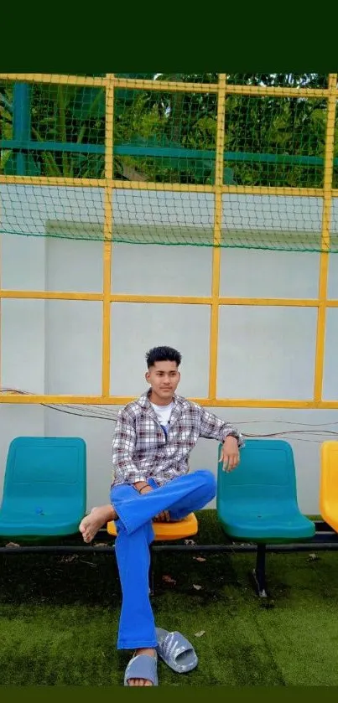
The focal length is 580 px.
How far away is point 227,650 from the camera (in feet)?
8.35

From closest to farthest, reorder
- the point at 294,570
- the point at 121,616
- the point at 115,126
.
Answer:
the point at 121,616
the point at 294,570
the point at 115,126

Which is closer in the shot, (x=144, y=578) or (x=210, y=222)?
(x=144, y=578)

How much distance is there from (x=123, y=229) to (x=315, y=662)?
2762 millimetres

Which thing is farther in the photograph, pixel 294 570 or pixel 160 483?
pixel 294 570

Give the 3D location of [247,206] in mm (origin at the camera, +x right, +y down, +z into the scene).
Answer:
(523, -972, 3873)

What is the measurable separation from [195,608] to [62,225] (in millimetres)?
2521

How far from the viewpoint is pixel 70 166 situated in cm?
419

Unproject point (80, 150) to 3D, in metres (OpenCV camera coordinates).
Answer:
(-0.60, -1.38, 3.97)

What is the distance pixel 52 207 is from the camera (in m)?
3.80

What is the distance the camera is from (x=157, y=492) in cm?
259

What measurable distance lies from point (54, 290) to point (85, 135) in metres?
1.26

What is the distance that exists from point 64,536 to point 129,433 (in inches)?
24.7

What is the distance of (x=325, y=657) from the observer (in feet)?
8.19

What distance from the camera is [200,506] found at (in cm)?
271

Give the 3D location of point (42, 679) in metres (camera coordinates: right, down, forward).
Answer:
(-0.51, 1.31, 2.31)

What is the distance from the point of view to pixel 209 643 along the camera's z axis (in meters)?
2.60

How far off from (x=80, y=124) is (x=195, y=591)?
320cm

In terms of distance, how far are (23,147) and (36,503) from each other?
227 cm

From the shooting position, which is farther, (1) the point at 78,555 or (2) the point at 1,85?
(2) the point at 1,85

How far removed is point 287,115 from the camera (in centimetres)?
424

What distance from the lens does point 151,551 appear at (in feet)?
10.6

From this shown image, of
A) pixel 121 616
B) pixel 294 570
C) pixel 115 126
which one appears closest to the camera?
pixel 121 616
